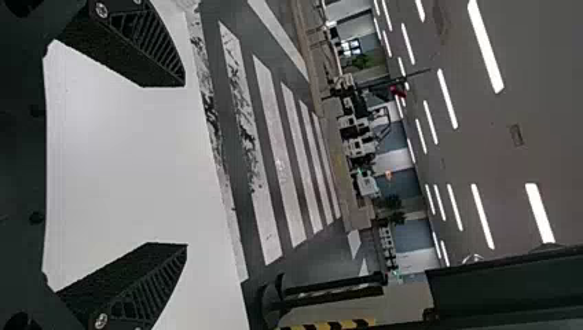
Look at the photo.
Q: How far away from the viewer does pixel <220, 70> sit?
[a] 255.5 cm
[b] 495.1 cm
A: a
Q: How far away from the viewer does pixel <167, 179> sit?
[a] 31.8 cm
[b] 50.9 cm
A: b
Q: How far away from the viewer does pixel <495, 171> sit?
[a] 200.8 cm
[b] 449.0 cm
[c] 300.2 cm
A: b
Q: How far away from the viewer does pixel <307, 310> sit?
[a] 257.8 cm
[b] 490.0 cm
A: a
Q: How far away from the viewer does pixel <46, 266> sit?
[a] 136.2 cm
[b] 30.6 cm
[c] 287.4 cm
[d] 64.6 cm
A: b
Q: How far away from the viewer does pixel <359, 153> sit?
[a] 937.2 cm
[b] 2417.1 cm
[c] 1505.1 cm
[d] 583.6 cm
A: a
